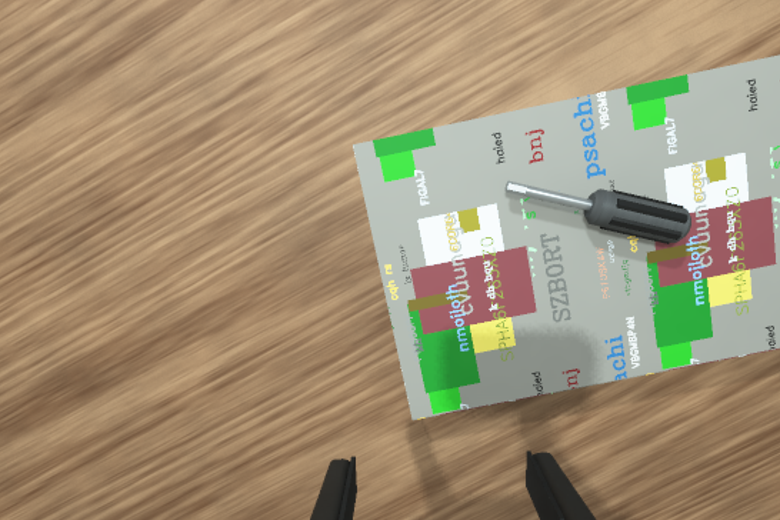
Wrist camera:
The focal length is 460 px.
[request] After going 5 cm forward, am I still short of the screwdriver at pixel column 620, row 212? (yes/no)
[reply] Yes
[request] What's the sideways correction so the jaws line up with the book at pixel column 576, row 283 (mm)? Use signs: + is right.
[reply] 85
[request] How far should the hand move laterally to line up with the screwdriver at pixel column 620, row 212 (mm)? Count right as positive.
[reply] 98
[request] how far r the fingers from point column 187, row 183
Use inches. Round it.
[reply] 9
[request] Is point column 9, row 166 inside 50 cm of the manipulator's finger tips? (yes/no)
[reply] Yes
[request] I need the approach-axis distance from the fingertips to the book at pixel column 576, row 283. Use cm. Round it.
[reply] 12
